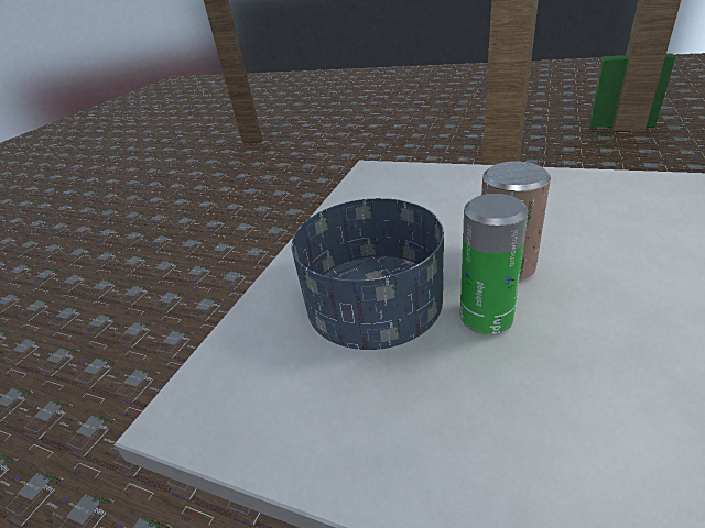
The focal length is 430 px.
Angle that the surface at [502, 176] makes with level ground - 0°
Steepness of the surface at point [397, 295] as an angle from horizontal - 90°
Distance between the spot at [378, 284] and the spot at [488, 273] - 3.9 in
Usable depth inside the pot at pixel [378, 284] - 3.2 in
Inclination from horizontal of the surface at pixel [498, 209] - 0°
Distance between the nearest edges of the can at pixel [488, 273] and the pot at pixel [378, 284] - 0.8 in
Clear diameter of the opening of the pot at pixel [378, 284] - 6.0 in
